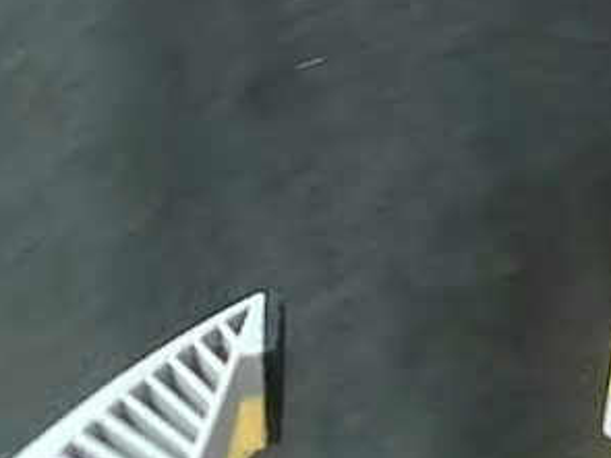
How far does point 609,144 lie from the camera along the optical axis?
14.1cm

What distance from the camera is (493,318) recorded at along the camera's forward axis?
0.472 ft

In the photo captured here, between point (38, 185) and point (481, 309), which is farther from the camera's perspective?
point (38, 185)

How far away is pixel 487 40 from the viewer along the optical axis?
0.489 feet

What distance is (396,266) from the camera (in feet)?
0.49

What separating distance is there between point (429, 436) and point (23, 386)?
7.4cm

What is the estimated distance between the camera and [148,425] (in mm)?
103

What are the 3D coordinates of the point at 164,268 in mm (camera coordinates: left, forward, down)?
(24, 164, 7)

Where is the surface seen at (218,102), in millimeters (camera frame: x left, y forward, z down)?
(15, 164, -22)

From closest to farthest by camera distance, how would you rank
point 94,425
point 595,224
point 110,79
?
point 94,425 → point 595,224 → point 110,79

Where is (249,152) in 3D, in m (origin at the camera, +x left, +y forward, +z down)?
(0.010, 0.161, -0.013)

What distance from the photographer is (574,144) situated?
0.14 meters

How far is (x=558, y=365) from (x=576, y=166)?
0.099 ft

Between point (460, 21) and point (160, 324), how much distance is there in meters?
0.07

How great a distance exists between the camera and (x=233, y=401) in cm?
11.0

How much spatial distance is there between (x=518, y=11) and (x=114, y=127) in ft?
0.24

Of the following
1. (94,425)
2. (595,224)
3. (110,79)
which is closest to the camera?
(94,425)

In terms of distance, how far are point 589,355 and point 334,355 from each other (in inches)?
1.57

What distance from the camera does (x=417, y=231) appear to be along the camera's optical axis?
0.491ft

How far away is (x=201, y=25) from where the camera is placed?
0.17 m

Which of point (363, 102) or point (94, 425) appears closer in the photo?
point (94, 425)

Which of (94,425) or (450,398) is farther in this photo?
(450,398)
